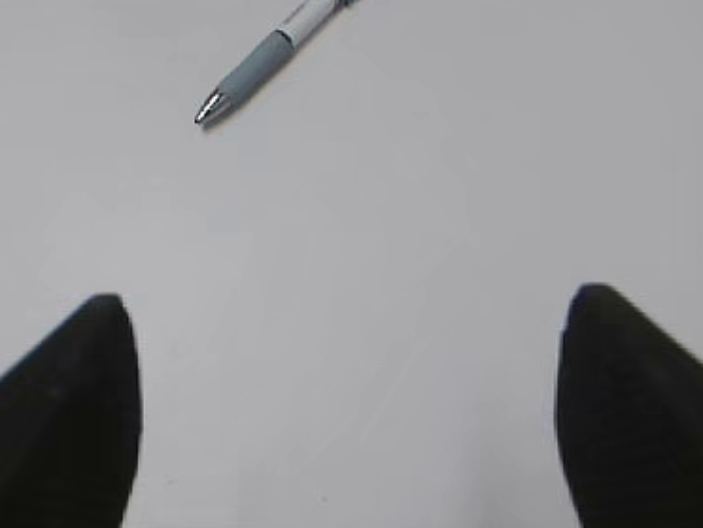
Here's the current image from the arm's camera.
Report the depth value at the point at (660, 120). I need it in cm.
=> 37.6 cm
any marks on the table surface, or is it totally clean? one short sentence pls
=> It's mostly plain, with a couple of small dark specks near the bottom edge and some faint streaks.
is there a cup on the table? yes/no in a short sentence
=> No, there's no cup in view.
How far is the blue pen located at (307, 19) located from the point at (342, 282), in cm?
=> 11.9 cm
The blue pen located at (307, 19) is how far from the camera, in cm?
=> 38.9 cm
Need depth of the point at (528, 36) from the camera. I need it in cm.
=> 39.3 cm
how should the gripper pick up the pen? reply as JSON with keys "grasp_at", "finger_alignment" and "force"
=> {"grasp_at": "middle of the barrel", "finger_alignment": "close across the barrel, perpendicular to its length", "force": "light"}
